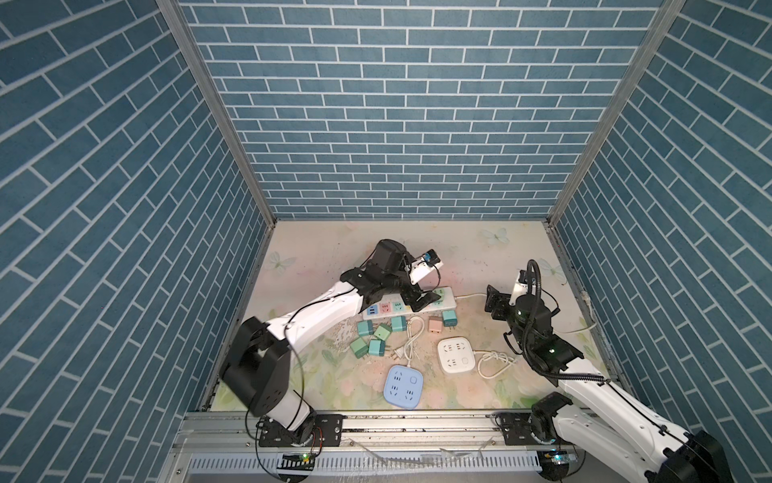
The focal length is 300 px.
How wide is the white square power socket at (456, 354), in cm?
10.6
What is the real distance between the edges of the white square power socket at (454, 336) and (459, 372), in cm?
9.8
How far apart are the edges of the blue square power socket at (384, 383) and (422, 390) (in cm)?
10.5
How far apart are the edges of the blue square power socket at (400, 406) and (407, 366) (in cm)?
10.1
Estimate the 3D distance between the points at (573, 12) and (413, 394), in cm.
104.9
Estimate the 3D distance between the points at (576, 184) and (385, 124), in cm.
75.0
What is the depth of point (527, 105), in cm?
90.9
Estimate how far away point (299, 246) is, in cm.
115.1
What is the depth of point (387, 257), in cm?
63.6
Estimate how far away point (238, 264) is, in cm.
104.0
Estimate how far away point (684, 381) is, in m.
0.696
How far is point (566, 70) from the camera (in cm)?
83.6
